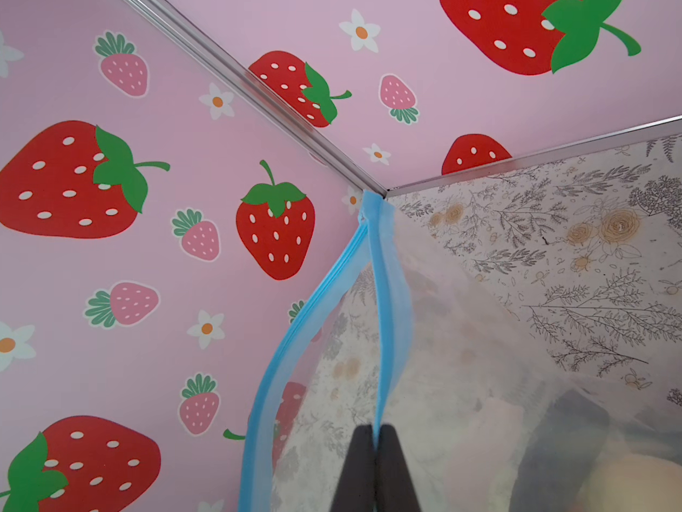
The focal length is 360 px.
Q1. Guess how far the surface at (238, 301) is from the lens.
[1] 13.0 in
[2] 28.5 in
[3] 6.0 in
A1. [2] 28.5 in

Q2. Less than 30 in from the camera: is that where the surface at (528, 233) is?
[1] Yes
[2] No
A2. [1] Yes

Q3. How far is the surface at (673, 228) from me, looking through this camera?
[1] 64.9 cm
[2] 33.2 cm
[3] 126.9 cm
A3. [2] 33.2 cm

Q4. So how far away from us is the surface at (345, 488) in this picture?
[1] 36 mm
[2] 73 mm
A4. [2] 73 mm

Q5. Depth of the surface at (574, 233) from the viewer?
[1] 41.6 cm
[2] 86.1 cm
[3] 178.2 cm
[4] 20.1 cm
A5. [1] 41.6 cm

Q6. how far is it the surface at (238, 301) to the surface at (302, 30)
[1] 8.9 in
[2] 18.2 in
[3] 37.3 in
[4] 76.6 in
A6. [2] 18.2 in

